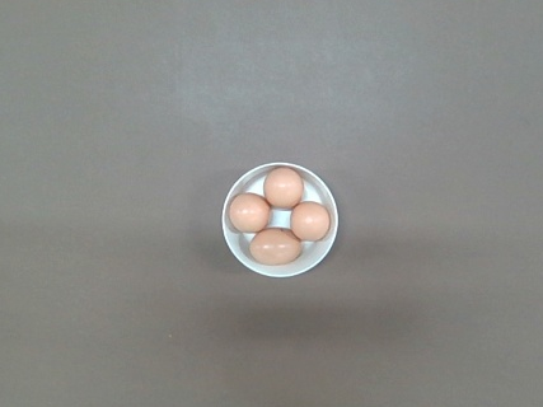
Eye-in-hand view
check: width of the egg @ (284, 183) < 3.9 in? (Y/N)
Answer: Y
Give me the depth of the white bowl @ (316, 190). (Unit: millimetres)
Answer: ~523 mm
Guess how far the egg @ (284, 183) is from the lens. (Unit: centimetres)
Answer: ~49.6 cm
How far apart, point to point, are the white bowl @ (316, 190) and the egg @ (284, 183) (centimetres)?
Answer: ~4.4 cm
